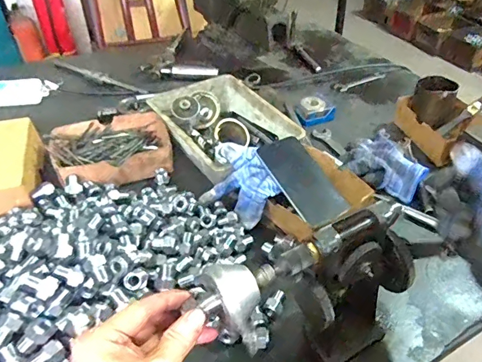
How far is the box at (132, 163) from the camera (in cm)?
68.7
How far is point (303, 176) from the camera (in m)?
0.612
